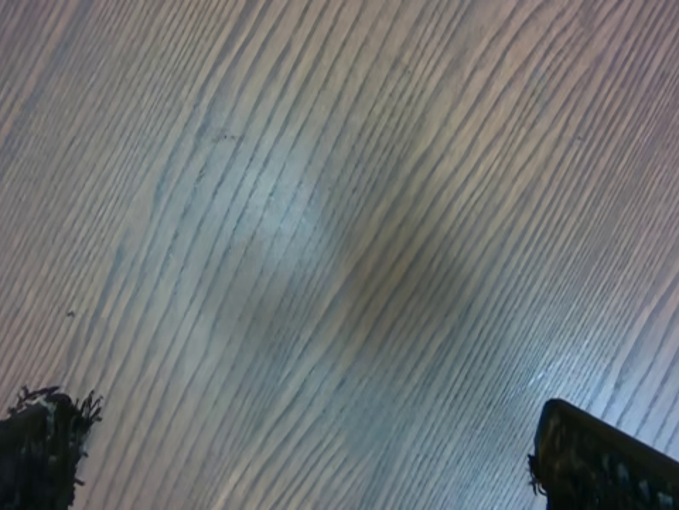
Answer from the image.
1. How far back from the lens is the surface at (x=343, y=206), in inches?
10.4 in
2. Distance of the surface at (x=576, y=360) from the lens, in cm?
27.2 cm
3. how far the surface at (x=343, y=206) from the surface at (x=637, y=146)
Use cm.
17.1 cm
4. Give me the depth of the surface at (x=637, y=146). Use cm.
26.8 cm
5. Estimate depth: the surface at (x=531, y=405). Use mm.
272 mm
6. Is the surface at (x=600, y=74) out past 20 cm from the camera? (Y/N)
Y
